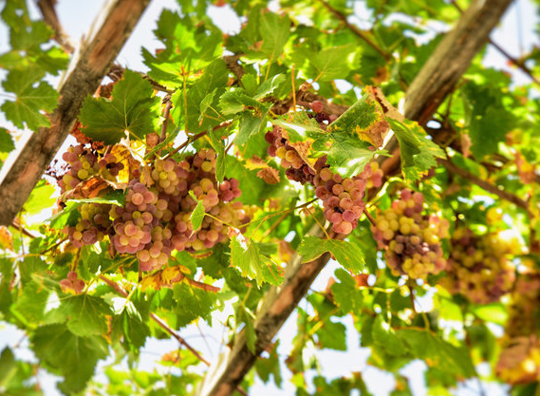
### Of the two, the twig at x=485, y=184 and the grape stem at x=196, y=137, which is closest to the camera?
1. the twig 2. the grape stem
2.

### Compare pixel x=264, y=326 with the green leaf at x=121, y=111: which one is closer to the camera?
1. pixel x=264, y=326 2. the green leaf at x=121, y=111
2.

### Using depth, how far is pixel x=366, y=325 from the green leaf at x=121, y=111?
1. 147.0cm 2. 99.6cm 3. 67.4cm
3.

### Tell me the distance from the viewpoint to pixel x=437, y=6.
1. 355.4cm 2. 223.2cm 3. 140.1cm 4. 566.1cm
3.

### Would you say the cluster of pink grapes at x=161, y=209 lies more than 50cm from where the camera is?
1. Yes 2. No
1.

